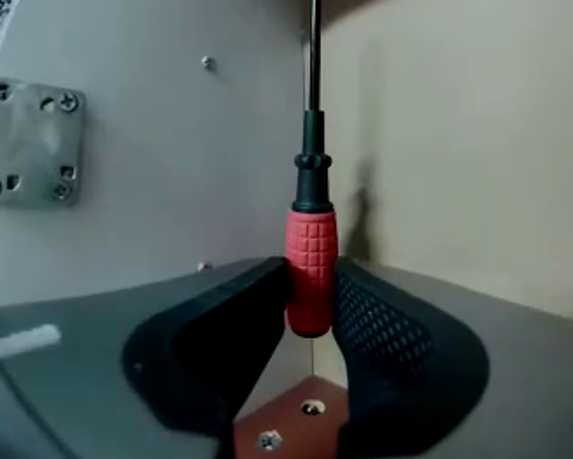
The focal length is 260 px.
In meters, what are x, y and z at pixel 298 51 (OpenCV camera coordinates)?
(0.006, -0.112, 0.141)

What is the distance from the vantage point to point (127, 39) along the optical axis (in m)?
0.086

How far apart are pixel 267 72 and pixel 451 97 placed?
10.0cm

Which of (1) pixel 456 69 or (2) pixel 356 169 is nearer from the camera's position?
(1) pixel 456 69

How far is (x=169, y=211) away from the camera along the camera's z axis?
11.6 cm

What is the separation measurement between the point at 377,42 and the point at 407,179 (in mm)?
74

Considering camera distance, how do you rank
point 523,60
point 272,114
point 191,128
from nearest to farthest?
point 523,60 < point 191,128 < point 272,114

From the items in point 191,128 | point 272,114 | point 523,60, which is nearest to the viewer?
point 523,60

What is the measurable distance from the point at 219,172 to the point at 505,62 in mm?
139

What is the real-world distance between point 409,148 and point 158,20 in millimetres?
134

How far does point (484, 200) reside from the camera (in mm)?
92

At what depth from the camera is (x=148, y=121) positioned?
0.334 ft

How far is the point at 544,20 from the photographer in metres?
0.052

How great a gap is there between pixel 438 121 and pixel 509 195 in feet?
0.142

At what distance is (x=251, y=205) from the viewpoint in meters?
0.141

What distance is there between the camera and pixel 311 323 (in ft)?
0.400

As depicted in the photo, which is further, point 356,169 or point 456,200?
point 356,169

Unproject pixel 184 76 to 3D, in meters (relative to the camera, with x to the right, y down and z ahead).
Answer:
(-0.050, -0.068, 0.105)

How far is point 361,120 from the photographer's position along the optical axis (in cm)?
12.4

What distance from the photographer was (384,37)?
103 millimetres

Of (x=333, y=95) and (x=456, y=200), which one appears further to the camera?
(x=333, y=95)

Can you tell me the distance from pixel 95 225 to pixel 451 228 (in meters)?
0.146

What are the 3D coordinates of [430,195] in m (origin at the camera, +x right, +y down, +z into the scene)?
(0.064, -0.012, 0.108)
